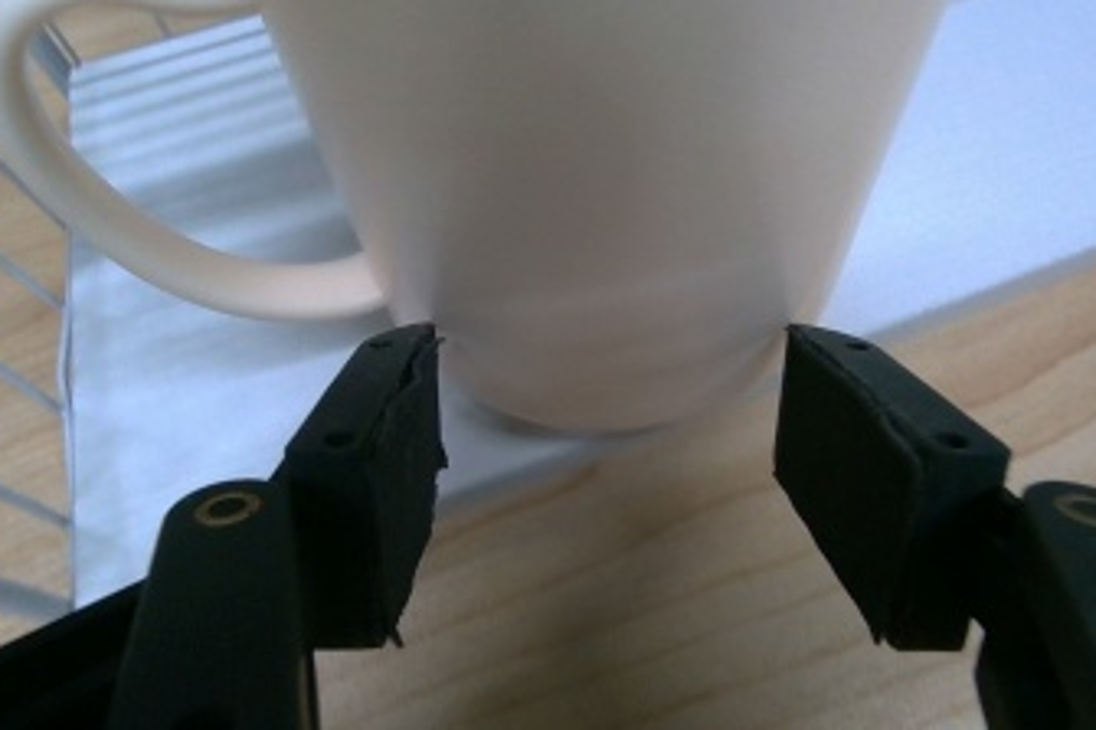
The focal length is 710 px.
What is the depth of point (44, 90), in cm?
20.2
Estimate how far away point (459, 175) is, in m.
0.09
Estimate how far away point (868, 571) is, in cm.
7.6
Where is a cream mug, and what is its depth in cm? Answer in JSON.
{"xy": [603, 112], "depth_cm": 7.8}
